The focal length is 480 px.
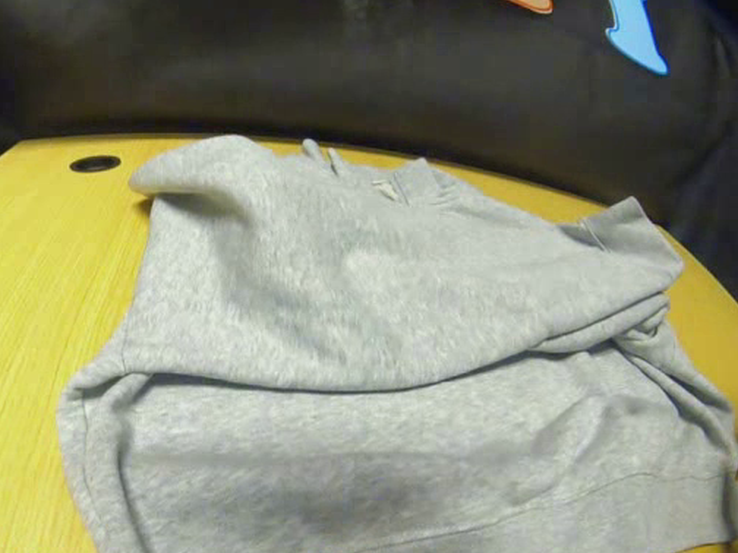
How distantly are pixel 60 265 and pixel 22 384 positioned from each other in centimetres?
11.6

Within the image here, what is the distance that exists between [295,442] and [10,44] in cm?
53.3

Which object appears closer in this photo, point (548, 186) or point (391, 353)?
point (391, 353)

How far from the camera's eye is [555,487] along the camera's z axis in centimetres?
18.9

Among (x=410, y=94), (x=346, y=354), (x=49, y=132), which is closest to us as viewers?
(x=346, y=354)

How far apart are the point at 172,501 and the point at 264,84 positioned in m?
0.514

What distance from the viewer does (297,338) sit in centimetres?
21.3

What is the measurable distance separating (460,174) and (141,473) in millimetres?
558

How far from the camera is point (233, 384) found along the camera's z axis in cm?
19.7

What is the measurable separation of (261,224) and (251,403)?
0.335 ft

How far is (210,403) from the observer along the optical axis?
0.602ft

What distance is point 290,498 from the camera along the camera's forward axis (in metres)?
0.151

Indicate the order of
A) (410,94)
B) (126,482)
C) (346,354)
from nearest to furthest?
(126,482), (346,354), (410,94)

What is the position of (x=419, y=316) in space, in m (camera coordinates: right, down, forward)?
(0.027, 0.023, 0.248)

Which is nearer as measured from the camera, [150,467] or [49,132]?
[150,467]

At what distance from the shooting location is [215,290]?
0.764ft

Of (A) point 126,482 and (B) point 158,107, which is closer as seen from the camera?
(A) point 126,482

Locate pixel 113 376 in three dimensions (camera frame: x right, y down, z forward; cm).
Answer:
(-11.0, 4.8, 17.7)

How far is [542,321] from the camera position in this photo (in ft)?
0.870

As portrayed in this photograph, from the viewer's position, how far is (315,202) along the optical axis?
271 mm

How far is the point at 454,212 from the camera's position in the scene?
426 millimetres

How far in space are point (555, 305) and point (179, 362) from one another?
0.220 m

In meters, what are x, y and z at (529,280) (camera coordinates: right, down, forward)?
(0.106, -0.003, 0.296)
